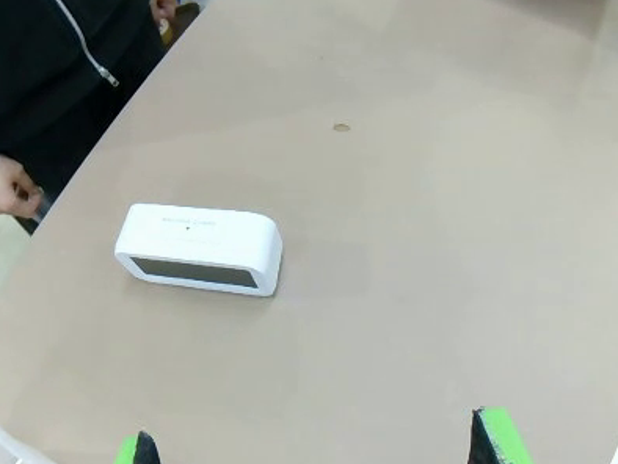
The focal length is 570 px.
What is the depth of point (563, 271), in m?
0.46
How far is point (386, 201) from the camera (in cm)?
51.5
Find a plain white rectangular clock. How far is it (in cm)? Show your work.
Position in the image: (199, 248)
Endpoints: (117, 237), (279, 257)
Apparent span = sqrt((279 - 117)^2 + (257 - 237)^2) = 163 px
Physical span: about 13.9 cm
Depth = focal length * physical span / apparent span = 570 * 13.9 / 163 = 48.6 cm
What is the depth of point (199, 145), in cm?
57.3
